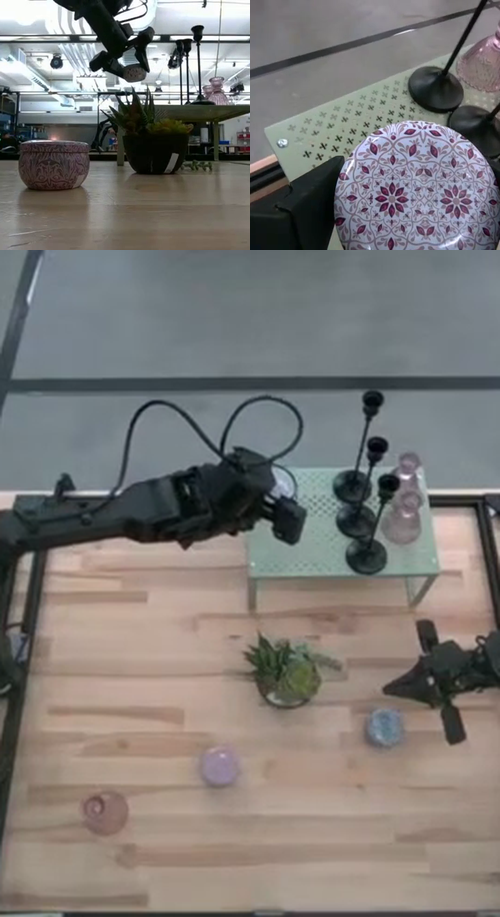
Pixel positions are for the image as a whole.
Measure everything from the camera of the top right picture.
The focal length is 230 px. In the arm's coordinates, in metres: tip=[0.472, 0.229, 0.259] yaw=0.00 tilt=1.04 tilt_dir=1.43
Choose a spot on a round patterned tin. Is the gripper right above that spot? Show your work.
Round patterned tin: at (418, 187)
Where the gripper would land: (411, 165)
Offset right in the picture ~ -0.005 m, after correcting for the viewing angle (in raw pixels, the point is right of the landing spot)
Offset up in the picture ~ -0.021 m
Picture right, in the arm's axes = (cos(yaw), sin(yaw)) = (cos(0.00), sin(0.00)) = (1.000, 0.000)
Picture up, in the arm's axes = (-sin(yaw), cos(yaw)) = (0.000, 1.000)
Move = offset right * picture right + offset up * picture up = -0.005 * (1.000, 0.000) + (-0.021) * (0.000, 1.000) = (-0.005, -0.021) m
New position = tip + move = (0.472, 0.229) + (-0.005, -0.021) = (0.467, 0.208) m
Distance to move = sqrt((-0.005)**2 + (-0.021)**2) = 0.022 m
Lined up (within 0.02 m)? 0.022 >= 0.02, so no
